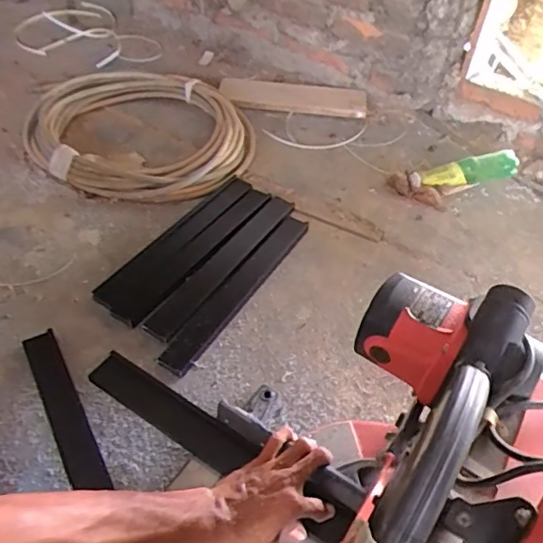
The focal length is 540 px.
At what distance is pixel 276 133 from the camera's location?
120.5 cm

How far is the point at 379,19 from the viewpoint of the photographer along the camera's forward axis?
45.91 inches

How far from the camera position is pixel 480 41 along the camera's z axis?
3.692 feet

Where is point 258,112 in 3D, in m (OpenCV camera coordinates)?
(-0.029, -0.368, 1.255)

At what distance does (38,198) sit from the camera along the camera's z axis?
1002mm

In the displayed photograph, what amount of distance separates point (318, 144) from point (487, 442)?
0.831 meters

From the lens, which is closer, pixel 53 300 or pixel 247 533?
pixel 247 533

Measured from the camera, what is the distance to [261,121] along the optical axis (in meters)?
1.234

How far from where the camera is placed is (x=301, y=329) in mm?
861

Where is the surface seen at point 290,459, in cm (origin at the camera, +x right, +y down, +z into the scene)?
(2.0, 19.3, 55.5)

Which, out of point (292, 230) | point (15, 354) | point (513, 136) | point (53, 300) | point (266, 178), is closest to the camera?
point (15, 354)

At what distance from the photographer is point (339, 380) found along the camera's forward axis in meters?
0.798

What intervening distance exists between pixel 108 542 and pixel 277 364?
0.423 metres

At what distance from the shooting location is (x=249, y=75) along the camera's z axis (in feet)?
4.277

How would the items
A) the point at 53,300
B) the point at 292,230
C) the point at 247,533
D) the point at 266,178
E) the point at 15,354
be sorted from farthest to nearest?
the point at 266,178, the point at 292,230, the point at 53,300, the point at 15,354, the point at 247,533

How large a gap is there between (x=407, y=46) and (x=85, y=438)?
1009 millimetres

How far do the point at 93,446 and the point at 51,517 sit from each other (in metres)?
0.333

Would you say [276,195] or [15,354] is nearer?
[15,354]

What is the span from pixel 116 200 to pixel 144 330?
12.12 inches

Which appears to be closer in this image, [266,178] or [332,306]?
[332,306]

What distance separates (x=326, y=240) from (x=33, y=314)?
1.660 feet

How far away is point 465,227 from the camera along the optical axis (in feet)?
3.345

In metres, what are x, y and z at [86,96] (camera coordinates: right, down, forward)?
(-0.397, -0.377, 1.167)
